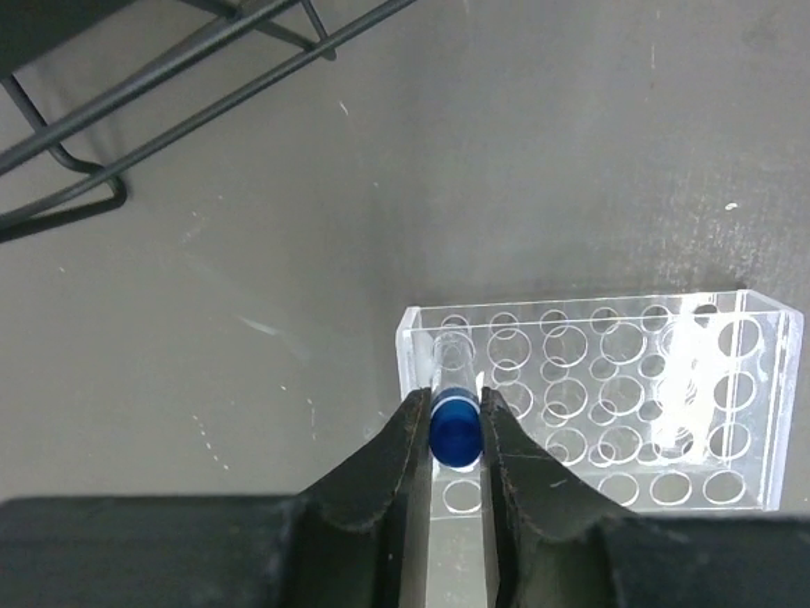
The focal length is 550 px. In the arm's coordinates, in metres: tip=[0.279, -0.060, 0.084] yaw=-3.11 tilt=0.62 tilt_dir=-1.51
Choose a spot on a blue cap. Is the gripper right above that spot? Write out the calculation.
Blue cap: pixel (455, 432)
Spot straight below the gripper: (455, 404)
Gap right in the picture: about 0.001 m
Gap up in the picture: about 0.003 m
Picture right, in the arm's axes = (cos(yaw), sin(yaw)) = (cos(-3.11), sin(-3.11)) = (-1.000, -0.032)
Picture up, in the arm's axes = (-sin(yaw), cos(yaw)) = (0.032, -1.000)
Move = gap right * picture right + gap up * picture up = 0.001 * (-1.000, -0.032) + 0.003 * (0.032, -1.000) = (-0.001, -0.003) m
Goal = tip + move = (0.279, -0.060) + (-0.001, -0.003) = (0.278, -0.063) m
Distance to move = sqrt((-0.001)^2 + (-0.003)^2) = 0.003 m
Lined up (within 0.02 m)? 0.003 < 0.02, so yes
